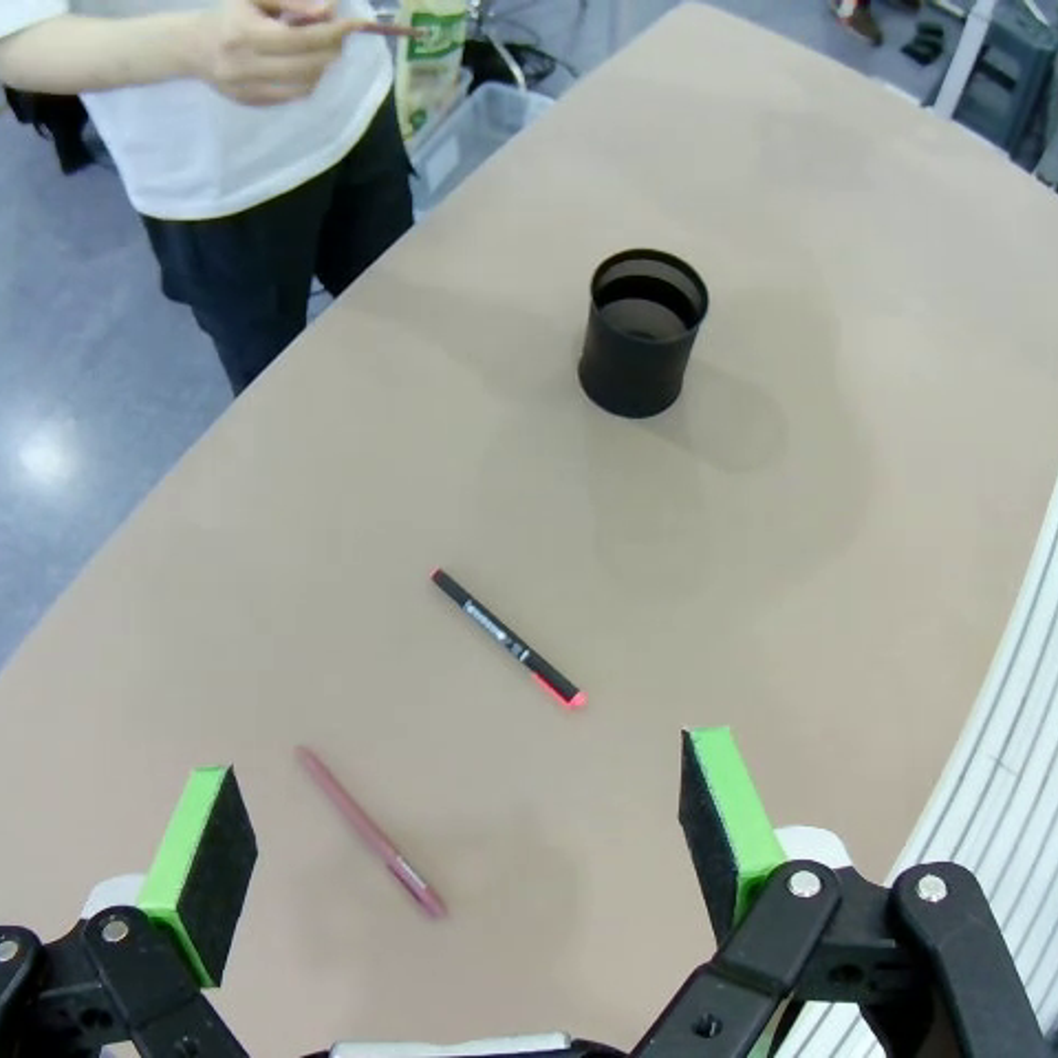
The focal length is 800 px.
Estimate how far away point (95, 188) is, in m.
2.068
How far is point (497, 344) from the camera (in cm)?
62.7
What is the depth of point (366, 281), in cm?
66.0
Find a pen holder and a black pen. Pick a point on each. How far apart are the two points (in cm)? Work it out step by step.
Pen holder: at (646, 292), depth ≈ 55.5 cm
Black pen: at (538, 666), depth ≈ 52.1 cm
Gap across the image ≈ 27.8 cm
Depth gap = 55.5 − 52.1 = 3.4 cm
Distance = √(gap across the image² + depth gap²) = √(27.8² + 3.4²) = 28.0 cm
